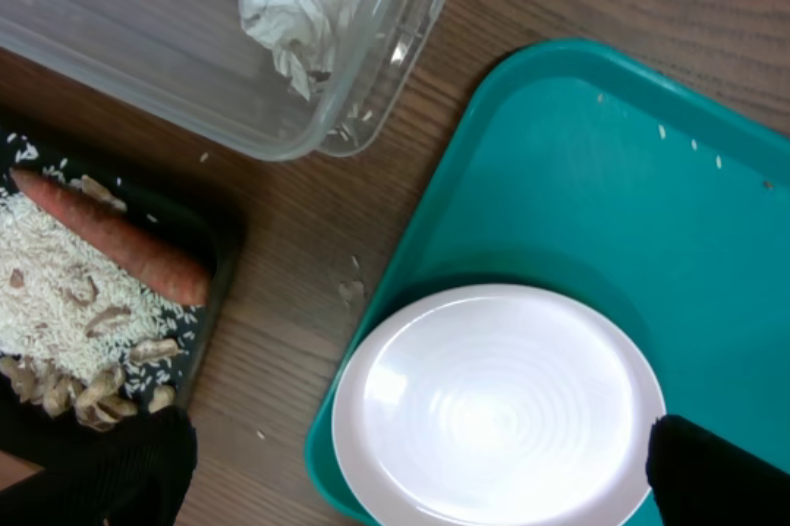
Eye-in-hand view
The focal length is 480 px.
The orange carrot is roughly 22 mm across.
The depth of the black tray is 255 mm.
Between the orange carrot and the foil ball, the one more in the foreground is the foil ball.
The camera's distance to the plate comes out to 286 mm.
